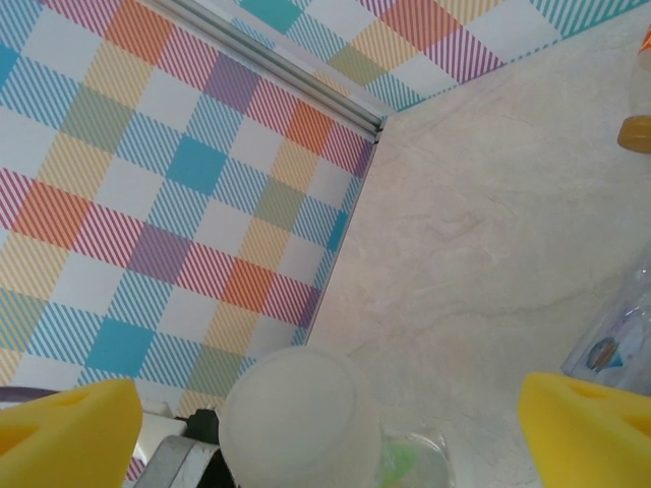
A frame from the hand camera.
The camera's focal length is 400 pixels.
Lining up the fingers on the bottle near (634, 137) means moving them 25.6 cm right and 0.8 cm up.
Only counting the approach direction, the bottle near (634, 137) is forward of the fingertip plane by 26.6 cm.
